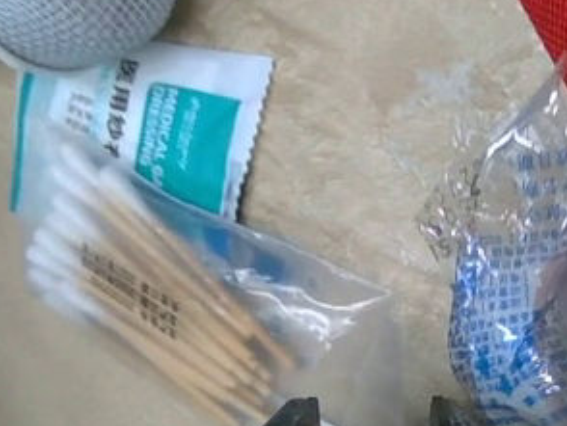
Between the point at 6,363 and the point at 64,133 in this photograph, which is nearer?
the point at 64,133

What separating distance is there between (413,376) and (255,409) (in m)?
0.05

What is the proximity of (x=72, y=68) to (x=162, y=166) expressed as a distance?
32 mm

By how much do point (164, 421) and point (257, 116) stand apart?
0.09 metres

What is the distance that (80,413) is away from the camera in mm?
229

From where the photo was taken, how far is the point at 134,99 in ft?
0.69

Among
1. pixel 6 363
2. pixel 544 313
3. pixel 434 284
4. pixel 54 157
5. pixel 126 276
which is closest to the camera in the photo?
pixel 544 313

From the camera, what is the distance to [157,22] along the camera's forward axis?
19.1 centimetres

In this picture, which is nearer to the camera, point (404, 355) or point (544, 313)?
point (544, 313)

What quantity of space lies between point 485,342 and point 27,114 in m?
0.18

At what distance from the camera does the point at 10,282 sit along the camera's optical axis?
25.6 cm

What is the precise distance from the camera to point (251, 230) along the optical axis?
18.4 cm

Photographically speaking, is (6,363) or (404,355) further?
(6,363)

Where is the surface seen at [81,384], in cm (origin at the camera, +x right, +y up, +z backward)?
(-6.0, -5.1, -22.9)

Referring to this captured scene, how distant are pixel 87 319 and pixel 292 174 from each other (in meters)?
0.08

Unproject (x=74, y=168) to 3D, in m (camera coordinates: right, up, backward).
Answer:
(-0.056, 0.011, -0.216)

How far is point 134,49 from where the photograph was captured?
192 mm

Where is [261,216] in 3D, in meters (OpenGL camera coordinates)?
(-0.005, -0.001, -0.184)

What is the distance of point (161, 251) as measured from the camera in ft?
0.65

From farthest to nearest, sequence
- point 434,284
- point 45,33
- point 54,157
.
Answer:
point 54,157
point 45,33
point 434,284

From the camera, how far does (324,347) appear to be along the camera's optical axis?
17.0cm

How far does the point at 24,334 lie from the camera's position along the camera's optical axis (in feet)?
0.82

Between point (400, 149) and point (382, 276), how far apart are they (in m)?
0.03
